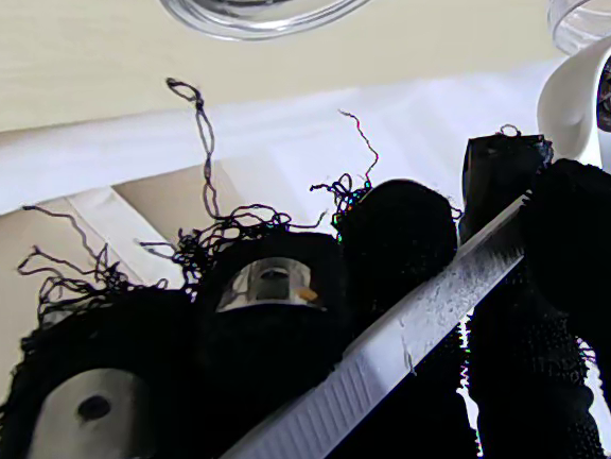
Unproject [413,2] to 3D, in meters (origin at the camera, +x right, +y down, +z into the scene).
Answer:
(0.100, -0.210, 0.516)

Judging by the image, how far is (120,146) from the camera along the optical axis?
1.675ft

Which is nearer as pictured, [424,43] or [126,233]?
[126,233]

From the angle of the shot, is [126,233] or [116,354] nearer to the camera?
[116,354]

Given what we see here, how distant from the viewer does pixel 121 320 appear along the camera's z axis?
0.075 meters

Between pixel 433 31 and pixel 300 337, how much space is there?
22.88 inches

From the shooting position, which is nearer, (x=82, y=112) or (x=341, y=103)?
(x=82, y=112)

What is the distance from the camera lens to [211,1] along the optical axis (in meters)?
0.196

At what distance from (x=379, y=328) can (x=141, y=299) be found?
3.1 cm

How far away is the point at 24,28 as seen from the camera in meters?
0.378

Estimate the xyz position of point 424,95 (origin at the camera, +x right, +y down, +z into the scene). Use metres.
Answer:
(0.151, -0.169, 0.704)

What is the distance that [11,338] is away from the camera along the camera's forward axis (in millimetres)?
418

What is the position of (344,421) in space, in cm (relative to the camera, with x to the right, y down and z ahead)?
(0.5, 2.3, 7.3)

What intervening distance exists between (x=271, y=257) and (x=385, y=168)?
0.549 m

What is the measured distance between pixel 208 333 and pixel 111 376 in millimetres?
11

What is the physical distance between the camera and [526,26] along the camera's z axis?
0.663 m

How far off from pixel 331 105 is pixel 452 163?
0.524 feet

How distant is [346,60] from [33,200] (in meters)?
0.298

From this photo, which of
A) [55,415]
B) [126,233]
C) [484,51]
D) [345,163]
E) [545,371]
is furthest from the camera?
[484,51]

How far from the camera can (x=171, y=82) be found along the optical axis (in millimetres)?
497

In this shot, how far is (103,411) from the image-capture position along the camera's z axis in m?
0.066

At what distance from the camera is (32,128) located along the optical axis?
490 millimetres

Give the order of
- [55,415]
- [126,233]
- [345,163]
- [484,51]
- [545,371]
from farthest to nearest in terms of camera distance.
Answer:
[484,51], [345,163], [126,233], [545,371], [55,415]
